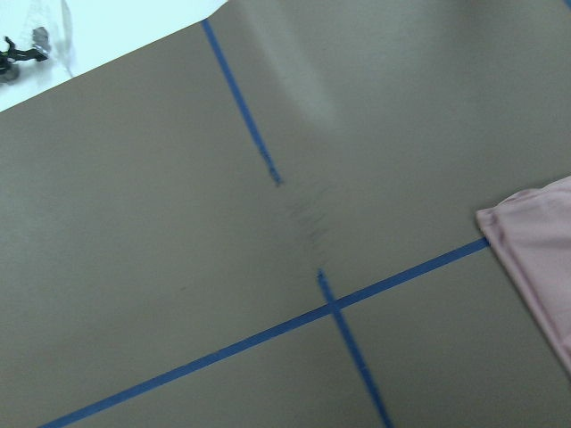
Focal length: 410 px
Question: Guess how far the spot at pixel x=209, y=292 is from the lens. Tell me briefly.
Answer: Looking through the camera, the spot at pixel x=209, y=292 is about 45.4 cm away.

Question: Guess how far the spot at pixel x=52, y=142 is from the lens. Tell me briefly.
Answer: Looking through the camera, the spot at pixel x=52, y=142 is about 53.3 cm away.

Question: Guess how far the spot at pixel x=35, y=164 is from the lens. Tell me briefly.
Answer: Looking through the camera, the spot at pixel x=35, y=164 is about 52.8 cm away.

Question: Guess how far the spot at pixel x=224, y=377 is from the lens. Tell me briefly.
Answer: Looking through the camera, the spot at pixel x=224, y=377 is about 43.0 cm away.

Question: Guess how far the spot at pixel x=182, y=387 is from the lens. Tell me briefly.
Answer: Looking through the camera, the spot at pixel x=182, y=387 is about 43.3 cm away.

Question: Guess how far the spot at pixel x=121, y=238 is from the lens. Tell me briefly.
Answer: Looking through the camera, the spot at pixel x=121, y=238 is about 48.5 cm away.

